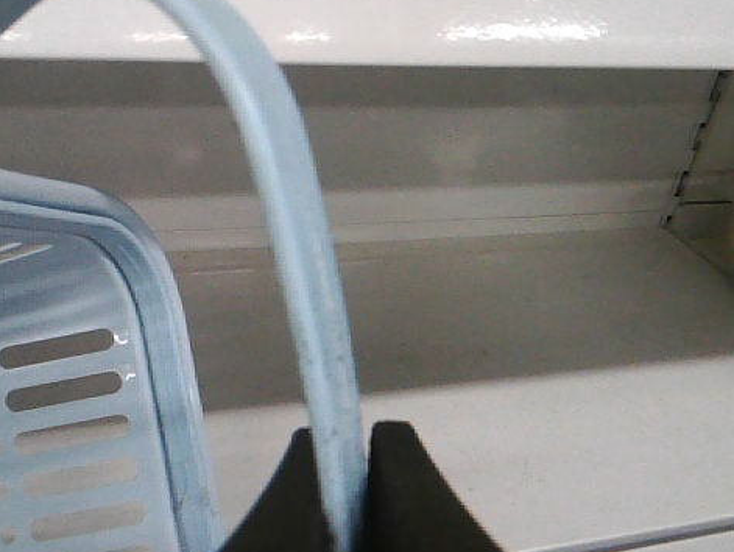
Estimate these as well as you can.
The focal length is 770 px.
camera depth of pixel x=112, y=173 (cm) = 61.5
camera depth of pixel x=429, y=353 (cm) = 56.0
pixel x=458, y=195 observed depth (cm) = 71.2
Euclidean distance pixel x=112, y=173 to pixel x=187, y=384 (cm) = 45.7
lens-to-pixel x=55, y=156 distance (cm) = 59.5
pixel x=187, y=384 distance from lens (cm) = 20.1
